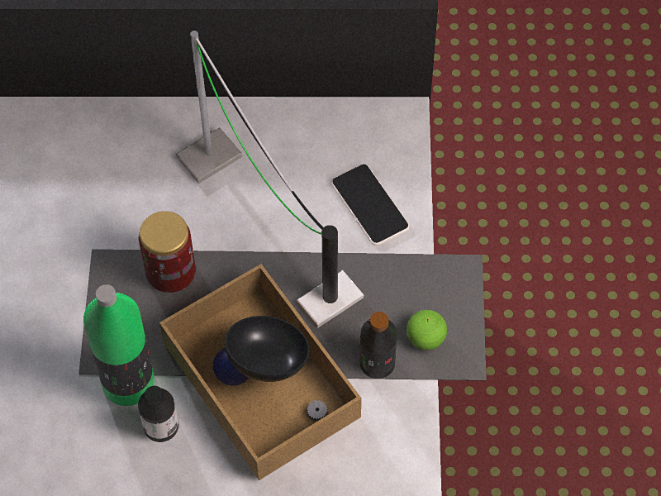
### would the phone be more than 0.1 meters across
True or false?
False

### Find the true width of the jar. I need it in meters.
0.08

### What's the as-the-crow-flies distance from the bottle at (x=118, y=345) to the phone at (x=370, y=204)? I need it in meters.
0.59

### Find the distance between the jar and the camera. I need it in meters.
2.74

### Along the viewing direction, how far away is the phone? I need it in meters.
2.94

